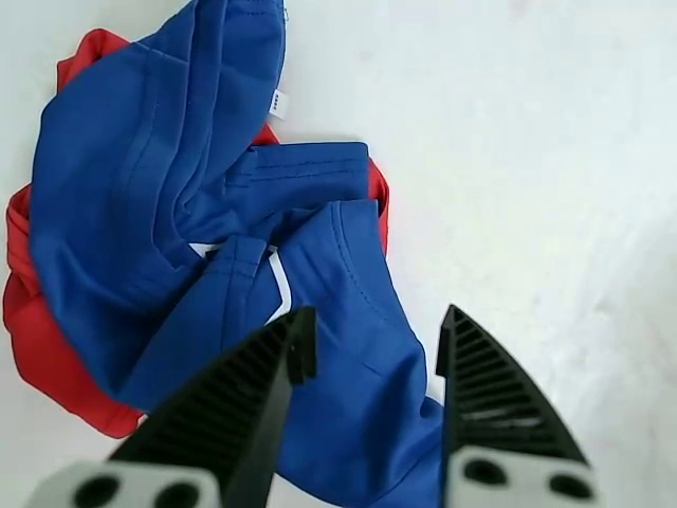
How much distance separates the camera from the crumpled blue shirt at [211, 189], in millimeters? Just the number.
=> 215
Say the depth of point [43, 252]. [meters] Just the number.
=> 0.198
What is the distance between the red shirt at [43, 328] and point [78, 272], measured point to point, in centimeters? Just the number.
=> 3.6
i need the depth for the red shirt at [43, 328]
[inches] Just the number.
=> 8.4
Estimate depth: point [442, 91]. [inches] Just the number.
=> 9.4
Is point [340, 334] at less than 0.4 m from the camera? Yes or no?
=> Yes.
